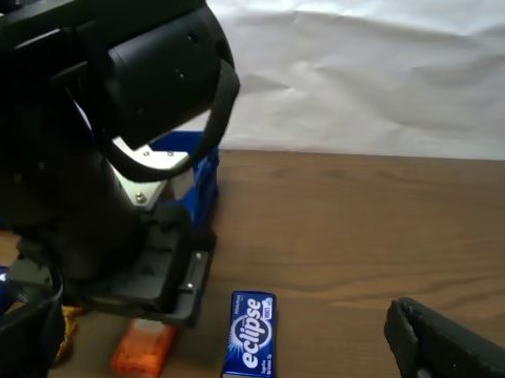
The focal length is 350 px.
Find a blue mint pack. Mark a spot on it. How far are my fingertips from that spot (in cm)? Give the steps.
Where the fingertips would meet: at (230, 298), depth ~ 9.9 cm
Blue mint pack: at (247, 334), depth ~ 26.1 cm
Ahead = object depth - fingertip depth = 26.1 - 9.9 = 16.2 cm
Right of the fingertips ~ 1.4 cm
Down from the fingertips ~ 7.8 cm
Total distance = sqrt(ahead**2 + right**2 + down**2) = sqrt(16.2**2 + 1.4**2 + 7.8**2) = 18.0 cm
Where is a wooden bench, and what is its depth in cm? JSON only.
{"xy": [400, 219], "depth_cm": 43.2}
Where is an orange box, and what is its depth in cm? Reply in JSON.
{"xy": [144, 347], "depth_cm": 26.3}
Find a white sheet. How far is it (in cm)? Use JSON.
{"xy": [400, 75], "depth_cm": 53.0}
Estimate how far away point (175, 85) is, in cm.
14.7
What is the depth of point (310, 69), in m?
0.54
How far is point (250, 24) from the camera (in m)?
0.52
